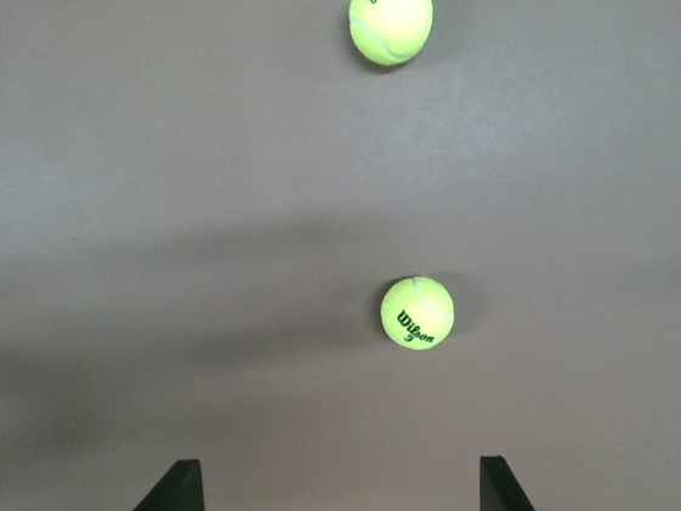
* **fingertip distance (the tennis ball seen at column 389, row 29):** 333 millimetres
